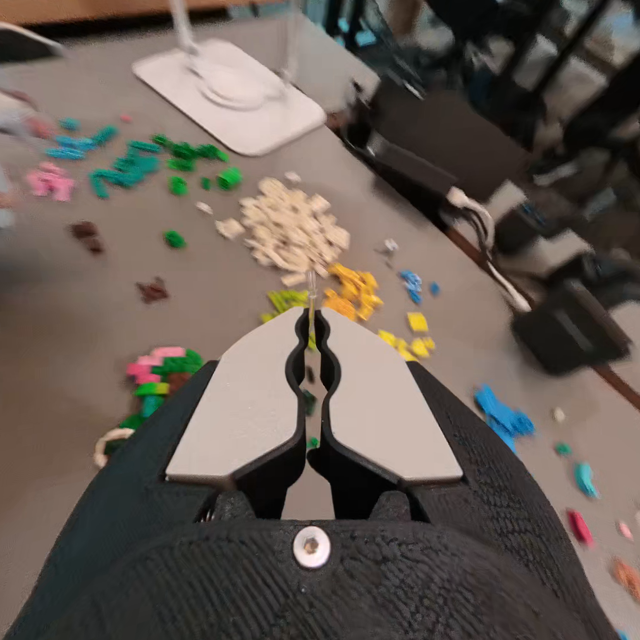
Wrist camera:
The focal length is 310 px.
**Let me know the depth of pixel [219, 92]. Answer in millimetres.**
421 mm, roughly.

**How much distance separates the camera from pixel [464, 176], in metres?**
Around 0.440 m.

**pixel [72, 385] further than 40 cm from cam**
No.

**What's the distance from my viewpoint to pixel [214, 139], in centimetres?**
The camera is 39.6 cm from pixel [214, 139].

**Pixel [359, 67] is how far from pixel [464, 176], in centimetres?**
About 28.8 cm, straight-line.

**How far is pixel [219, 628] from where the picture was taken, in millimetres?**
Somewhere near 40 mm.

